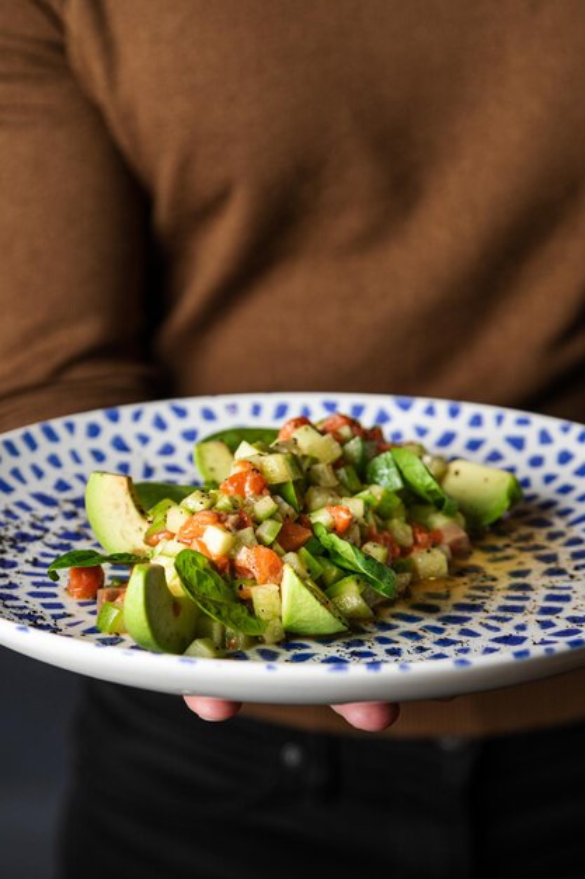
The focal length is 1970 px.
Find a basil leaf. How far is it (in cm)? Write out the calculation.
Location: (89, 560)
Edges: (49, 565), (142, 556)
Apparent size = √((142 - 49)² + (565 - 556)²) = 93 px
True size ≈ 4.0 cm
Distance from the camera = focal length × true size / apparent size = 1970 × 4.0 / 93 = 84.7 cm
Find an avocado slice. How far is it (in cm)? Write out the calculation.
Location: (157, 612)
Edges: (133, 567), (181, 652)
Apparent size = √((181 - 133)² + (652 - 567)²) = 98 px
True size ≈ 3.9 cm
Distance from the camera = focal length × true size / apparent size = 1970 × 3.9 / 98 = 78.4 cm
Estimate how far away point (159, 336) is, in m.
1.143
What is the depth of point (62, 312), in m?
1.076
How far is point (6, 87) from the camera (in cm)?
106.4
